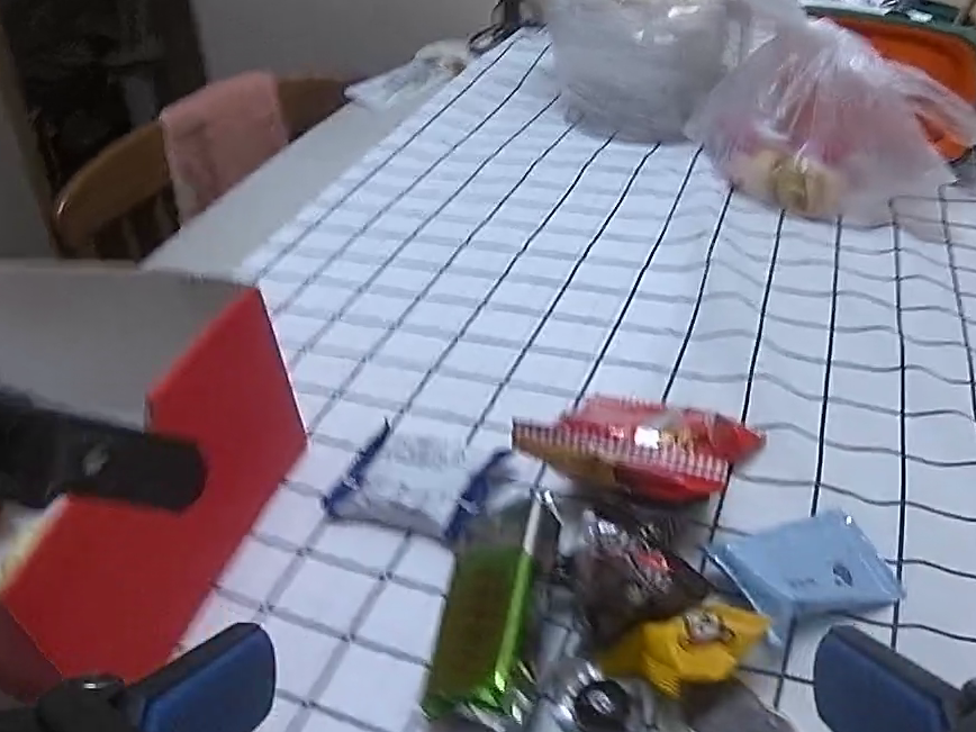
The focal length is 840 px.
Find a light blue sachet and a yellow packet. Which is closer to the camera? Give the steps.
Light blue sachet: at (803, 565), depth ≈ 35.5 cm
Yellow packet: at (687, 641), depth ≈ 31.6 cm
Compare the depths: 31.6 < 35.5
Answer: yellow packet
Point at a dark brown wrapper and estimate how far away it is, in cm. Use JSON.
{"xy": [635, 577], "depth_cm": 32.0}
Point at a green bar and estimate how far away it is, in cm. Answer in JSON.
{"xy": [486, 620], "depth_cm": 32.8}
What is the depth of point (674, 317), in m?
0.537
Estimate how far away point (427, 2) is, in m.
1.097
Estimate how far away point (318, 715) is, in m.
0.332
